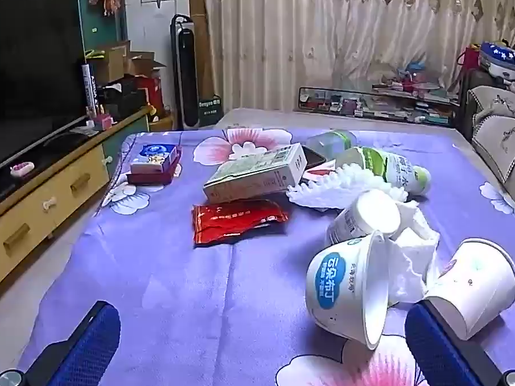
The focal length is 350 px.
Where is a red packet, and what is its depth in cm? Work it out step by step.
Position in the image: (238, 221)
Endpoints: (192, 226), (288, 215)
Size in pixels = sqrt((288 - 192)^2 + (226 - 215)^2) = 97 px
Actual size: about 11.1 cm
Distance = focal length * actual size / size in pixels = 350 * 11.1 / 97 = 40.1 cm
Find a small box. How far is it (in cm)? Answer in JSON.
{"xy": [156, 163], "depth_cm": 50.0}
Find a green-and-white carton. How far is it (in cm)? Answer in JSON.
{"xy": [255, 171], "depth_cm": 41.2}
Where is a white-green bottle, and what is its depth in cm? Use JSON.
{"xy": [392, 169], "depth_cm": 40.1}
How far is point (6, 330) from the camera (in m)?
1.06
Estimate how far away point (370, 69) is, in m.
2.73
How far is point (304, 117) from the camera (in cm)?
252.0
